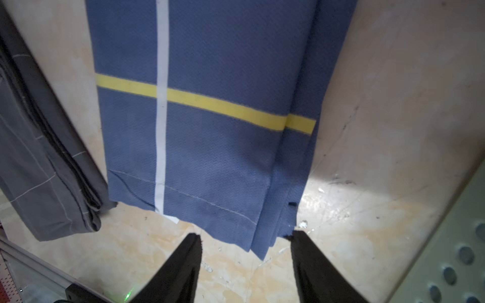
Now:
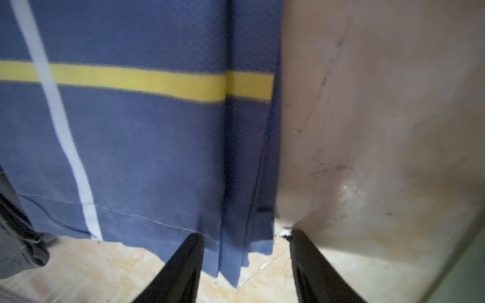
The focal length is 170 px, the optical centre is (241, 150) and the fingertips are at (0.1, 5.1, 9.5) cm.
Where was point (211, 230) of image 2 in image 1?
[253, 214]
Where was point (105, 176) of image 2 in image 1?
[181, 166]
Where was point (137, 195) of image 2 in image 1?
[201, 182]
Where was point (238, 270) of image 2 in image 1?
[267, 247]
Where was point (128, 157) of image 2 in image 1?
[202, 155]
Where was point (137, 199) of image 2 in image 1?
[200, 185]
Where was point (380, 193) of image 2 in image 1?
[372, 202]
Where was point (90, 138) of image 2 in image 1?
[178, 138]
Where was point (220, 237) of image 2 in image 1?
[258, 219]
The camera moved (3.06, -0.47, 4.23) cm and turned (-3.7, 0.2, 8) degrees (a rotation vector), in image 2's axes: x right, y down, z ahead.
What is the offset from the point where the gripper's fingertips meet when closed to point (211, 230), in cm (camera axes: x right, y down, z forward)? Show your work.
In image 1: (253, 214)
Lens distortion: small
Corrected for the turn = (253, 214) rotated by (3.7, -0.2, -8) degrees = (260, 200)
Parallax in x = 260 - 211 = 49 px
Pixels from centre = 260 - 241 = 19 px
Depth = (focal length × move right - pixels from centre × move ahead) / parallax = (170 × 3.06 - 19 × 4.23) / 49 = (520.2 - 80.37) / 49 = 439.83 / 49 = 9.0 cm
Right of the camera ≈ -1.6 cm
Down from the camera ≈ 4.0 cm
From the fingertips = (right, down, depth) - fingertips = (-1.6, 4.0, 9.0) - (0.1, 5.1, 9.5) = (-1.7, -1.1, -0.5) cm
Between the fingers? maybe
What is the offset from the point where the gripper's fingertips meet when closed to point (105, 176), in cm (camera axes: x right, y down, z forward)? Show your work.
In image 1: (181, 166)
Lens distortion: small
Corrected for the turn = (181, 166) rotated by (3.7, -0.2, -8) degrees = (183, 163)
Parallax in x = 183 - 105 = 78 px
Pixels from centre = 183 - 241 = -58 px
Depth = (focal length × move right - pixels from centre × move ahead) / parallax = (170 × 3.06 - (-58) × 4.23) / 78 = (520.2 - (-245.34)) / 78 = 765.54 / 78 = 9.8 cm
Right of the camera = (x - centre x) × depth / focal length = (105 - 241) × 9.8 / 170 = -7.8 cm
Down from the camera = (y - centre y) × depth / focal length = (176 - 150) × 9.8 / 170 = 1.5 cm
From the fingertips = (right, down, depth) - fingertips = (-7.8, 1.5, 9.8) - (0.1, 5.1, 9.5) = (-7.9, -3.6, 0.3) cm
Between the fingers? no
